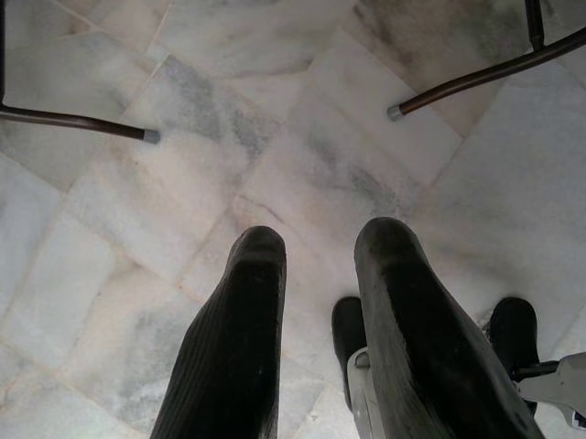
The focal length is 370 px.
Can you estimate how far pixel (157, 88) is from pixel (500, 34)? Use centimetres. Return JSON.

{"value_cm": 62.5}

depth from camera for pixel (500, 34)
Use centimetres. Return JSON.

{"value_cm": 64.8}

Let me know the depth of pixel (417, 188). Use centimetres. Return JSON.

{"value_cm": 63.0}

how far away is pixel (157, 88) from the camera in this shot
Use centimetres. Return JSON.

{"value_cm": 68.2}

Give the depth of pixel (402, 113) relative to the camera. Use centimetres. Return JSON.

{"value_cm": 61.7}

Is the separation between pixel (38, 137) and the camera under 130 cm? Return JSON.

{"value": true}

